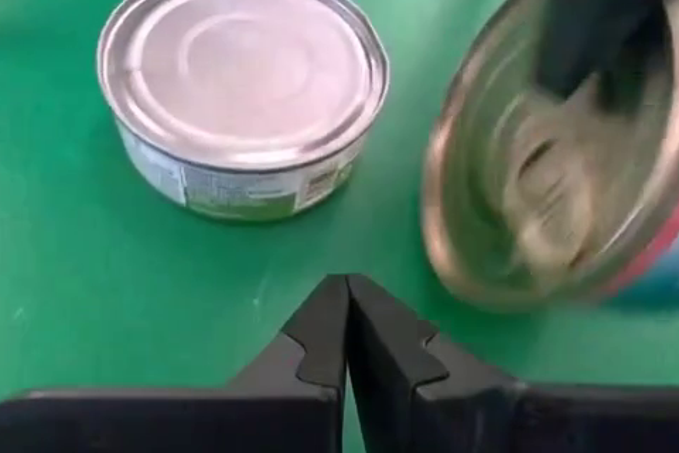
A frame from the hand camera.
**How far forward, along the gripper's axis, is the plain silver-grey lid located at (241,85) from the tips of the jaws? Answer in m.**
Approx. 0.038 meters.

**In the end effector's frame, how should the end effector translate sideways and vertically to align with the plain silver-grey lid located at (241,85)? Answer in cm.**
You'd move 2.9 centimeters to the left and 4.6 centimeters up.

